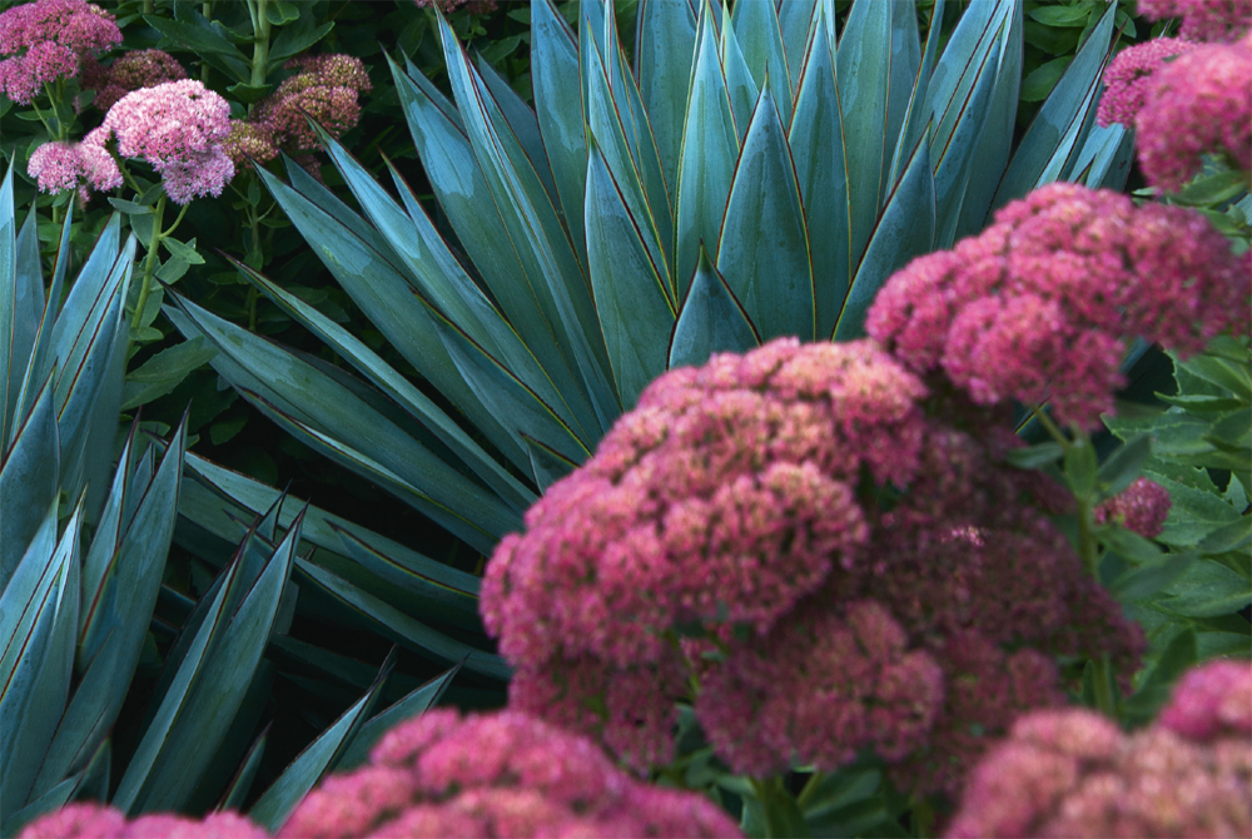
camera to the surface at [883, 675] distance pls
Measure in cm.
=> 64.5
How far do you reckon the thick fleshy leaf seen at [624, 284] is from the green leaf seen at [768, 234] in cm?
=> 10.1
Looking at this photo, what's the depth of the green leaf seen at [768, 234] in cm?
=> 103.7
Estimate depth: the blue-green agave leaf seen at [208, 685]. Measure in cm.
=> 97.7
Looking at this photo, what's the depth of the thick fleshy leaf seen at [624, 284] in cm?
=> 105.8
